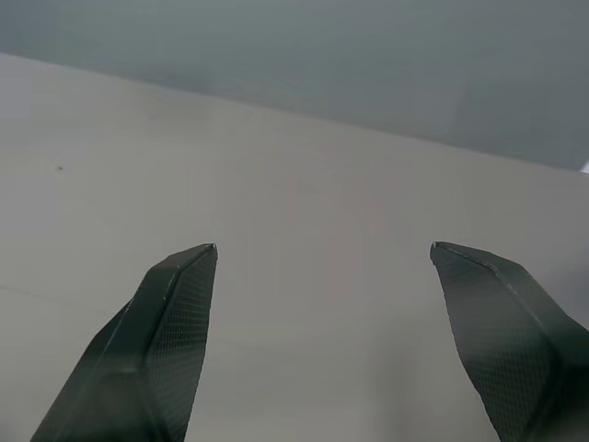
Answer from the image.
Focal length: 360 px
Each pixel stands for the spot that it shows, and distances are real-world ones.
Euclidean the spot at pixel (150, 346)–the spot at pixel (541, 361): 66 mm
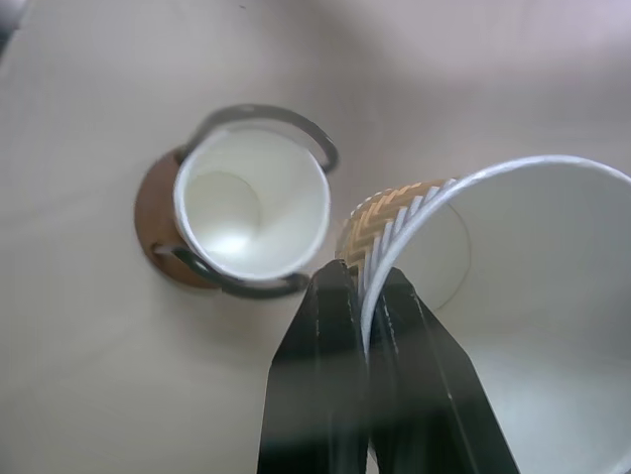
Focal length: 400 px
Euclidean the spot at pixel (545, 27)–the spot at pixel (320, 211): 438 mm
